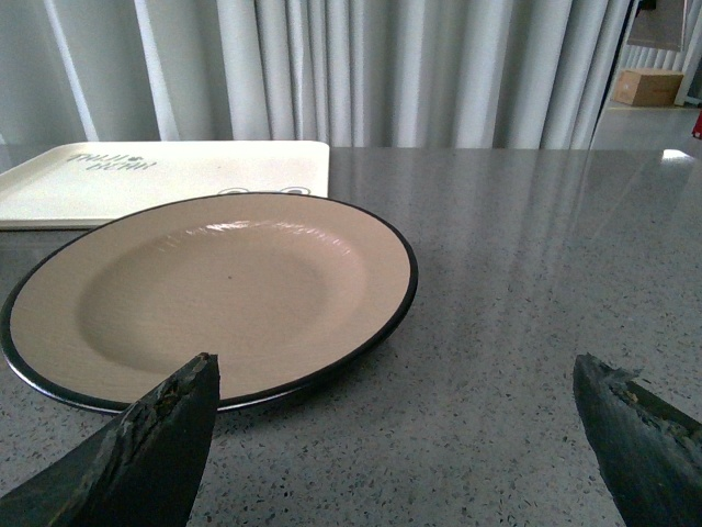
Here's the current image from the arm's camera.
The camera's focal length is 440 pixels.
Under 5.3 inches from my fingertips to the plate seen at x=283, y=284? Answer yes or no.
No.
